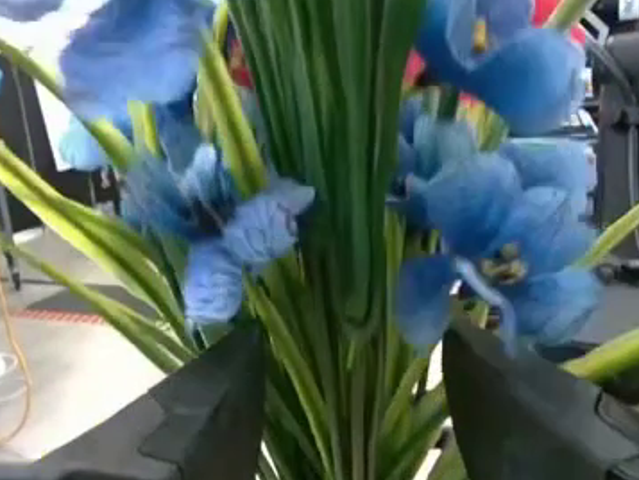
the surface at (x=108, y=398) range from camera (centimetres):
228
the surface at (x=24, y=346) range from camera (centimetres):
285
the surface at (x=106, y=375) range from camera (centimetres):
247
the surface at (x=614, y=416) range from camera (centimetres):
7
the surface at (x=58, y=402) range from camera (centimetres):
228
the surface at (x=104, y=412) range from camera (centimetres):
218
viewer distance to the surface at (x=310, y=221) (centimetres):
10
